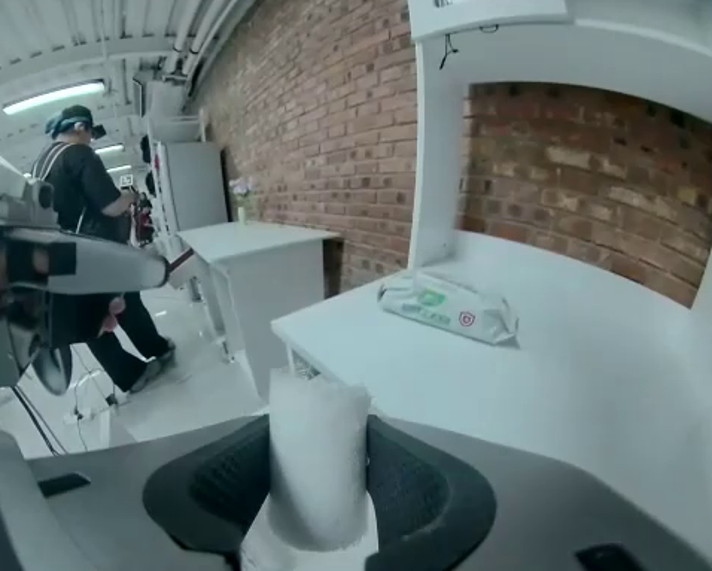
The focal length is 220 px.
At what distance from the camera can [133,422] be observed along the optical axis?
2.212 feet

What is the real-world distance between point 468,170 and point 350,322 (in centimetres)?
62.5

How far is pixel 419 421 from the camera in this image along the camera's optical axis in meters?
0.171

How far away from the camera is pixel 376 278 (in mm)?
1006

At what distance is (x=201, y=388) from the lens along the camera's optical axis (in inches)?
38.27

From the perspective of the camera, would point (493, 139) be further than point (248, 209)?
No

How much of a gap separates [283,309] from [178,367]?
87.6cm

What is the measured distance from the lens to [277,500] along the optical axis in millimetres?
78

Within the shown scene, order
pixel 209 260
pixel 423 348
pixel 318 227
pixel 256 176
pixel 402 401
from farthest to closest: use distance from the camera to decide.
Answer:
pixel 256 176 → pixel 318 227 → pixel 209 260 → pixel 423 348 → pixel 402 401

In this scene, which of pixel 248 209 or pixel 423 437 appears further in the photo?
pixel 248 209

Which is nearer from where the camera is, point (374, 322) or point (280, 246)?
point (374, 322)

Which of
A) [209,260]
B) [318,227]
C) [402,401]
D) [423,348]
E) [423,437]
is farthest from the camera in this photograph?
[318,227]

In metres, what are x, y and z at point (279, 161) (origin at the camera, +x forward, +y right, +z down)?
(1.242, -0.448, -0.764)

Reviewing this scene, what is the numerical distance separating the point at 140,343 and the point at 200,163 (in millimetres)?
1574

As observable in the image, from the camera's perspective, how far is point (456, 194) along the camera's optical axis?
2.020 feet

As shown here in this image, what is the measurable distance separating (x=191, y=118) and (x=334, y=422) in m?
2.993

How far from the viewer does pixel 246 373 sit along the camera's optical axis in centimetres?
111.9

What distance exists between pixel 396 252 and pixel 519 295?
0.531m

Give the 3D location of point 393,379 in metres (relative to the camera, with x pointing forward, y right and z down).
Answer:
(0.215, 0.040, 0.093)

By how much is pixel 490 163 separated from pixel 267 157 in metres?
1.296

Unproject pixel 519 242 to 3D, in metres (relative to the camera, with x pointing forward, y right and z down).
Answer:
(0.591, 0.473, -0.130)

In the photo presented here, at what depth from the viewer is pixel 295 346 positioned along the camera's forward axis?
10.42 inches

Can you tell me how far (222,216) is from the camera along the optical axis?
6.248ft
